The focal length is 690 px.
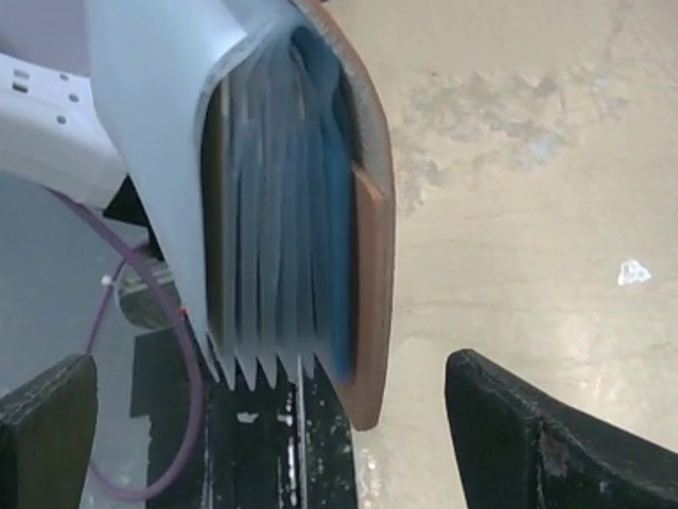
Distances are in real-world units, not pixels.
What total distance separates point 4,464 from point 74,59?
2.329 ft

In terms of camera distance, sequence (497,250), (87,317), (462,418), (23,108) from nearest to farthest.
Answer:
1. (462,418)
2. (23,108)
3. (497,250)
4. (87,317)

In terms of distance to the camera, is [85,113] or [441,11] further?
[441,11]

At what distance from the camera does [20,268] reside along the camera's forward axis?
2.040 ft

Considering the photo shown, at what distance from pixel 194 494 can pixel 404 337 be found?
17.2 cm

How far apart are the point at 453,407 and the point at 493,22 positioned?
0.467m

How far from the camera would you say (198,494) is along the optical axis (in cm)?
44.0

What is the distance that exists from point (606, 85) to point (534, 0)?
0.344ft

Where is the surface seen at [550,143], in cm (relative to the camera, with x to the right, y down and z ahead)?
(14.0, -7.3, 47.9)

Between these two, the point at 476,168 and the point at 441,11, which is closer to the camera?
the point at 476,168

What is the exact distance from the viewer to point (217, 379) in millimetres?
476

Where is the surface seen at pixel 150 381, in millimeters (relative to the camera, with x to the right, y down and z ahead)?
(-140, 94, 499)

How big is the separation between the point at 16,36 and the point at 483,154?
19.48 inches

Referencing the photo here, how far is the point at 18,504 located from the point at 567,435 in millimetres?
80

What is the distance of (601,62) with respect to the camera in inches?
19.50

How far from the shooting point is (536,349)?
0.414 meters

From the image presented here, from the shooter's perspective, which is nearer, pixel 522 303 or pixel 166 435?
pixel 522 303

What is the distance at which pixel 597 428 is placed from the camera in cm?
10.0

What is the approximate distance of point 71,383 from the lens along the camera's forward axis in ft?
0.405

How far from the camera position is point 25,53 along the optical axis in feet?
2.314

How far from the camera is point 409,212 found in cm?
49.4

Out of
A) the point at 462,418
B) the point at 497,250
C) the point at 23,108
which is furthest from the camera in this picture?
the point at 497,250

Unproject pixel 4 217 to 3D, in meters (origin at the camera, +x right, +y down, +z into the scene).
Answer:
(-0.337, -0.038, 0.669)
